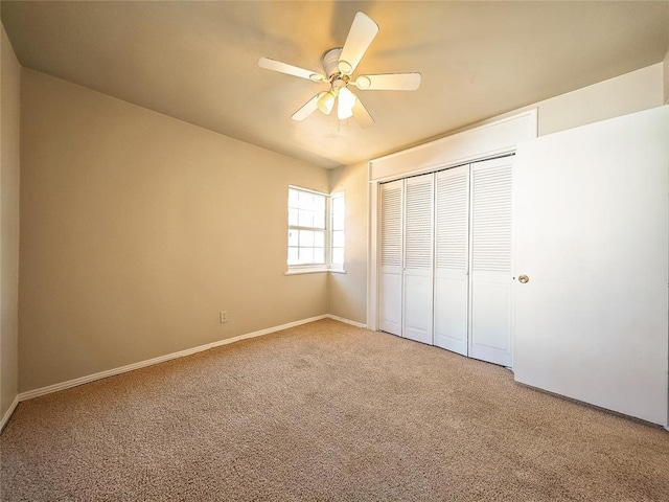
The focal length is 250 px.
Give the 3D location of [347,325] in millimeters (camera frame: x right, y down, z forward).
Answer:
(196, 1119, 3814)

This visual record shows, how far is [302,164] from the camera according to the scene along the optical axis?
3844mm

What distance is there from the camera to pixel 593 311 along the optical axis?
186 centimetres

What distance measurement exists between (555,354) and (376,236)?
7.23 feet

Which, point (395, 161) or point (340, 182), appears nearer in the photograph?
point (395, 161)

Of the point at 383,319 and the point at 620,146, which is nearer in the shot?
the point at 620,146

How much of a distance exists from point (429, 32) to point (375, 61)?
0.36 m

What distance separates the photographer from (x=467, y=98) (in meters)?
2.23

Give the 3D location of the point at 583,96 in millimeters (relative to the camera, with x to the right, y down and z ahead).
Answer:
(2046, -1265, 2090)

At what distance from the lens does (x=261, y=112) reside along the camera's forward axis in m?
2.44

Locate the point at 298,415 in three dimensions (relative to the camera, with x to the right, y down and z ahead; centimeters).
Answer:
(-25, 113, 174)

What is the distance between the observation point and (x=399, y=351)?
2869 millimetres

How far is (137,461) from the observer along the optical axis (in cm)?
136

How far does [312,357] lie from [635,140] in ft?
10.2

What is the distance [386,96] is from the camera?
2160 millimetres

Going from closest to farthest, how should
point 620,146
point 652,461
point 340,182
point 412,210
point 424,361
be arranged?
point 652,461
point 620,146
point 424,361
point 412,210
point 340,182

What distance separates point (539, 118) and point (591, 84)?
358mm

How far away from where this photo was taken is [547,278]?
6.71 feet

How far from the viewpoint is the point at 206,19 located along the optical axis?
149cm

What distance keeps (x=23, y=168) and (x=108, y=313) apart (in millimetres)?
1247

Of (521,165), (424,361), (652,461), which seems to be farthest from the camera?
(424,361)

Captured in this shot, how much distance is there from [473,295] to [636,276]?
1197 millimetres

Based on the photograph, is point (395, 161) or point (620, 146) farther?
point (395, 161)
